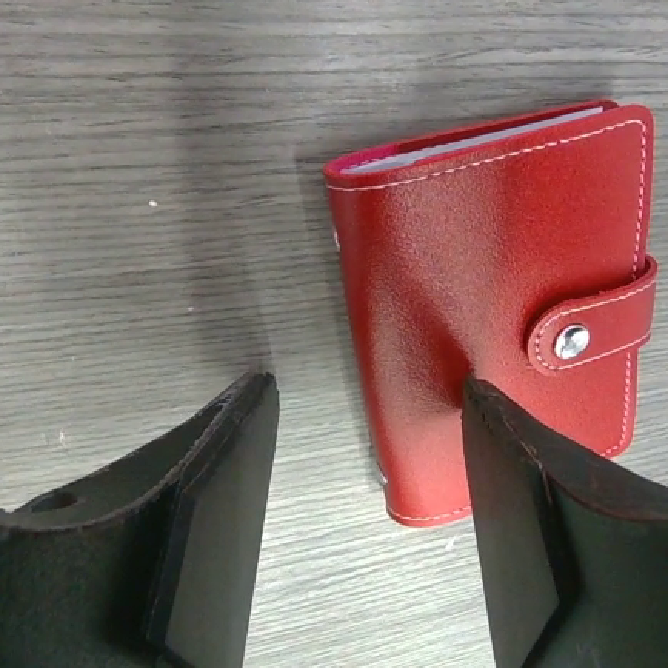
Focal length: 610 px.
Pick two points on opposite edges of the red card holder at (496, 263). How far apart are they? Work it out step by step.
Actual size ~ 7.6 cm
Edge pixels: (355, 343), (653, 286)
Size in pixels = sqrt((653 - 355)**2 + (343 - 286)**2) = 303 px
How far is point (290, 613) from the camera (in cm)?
19.5
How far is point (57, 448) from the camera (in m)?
0.14
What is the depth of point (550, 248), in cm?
13.9
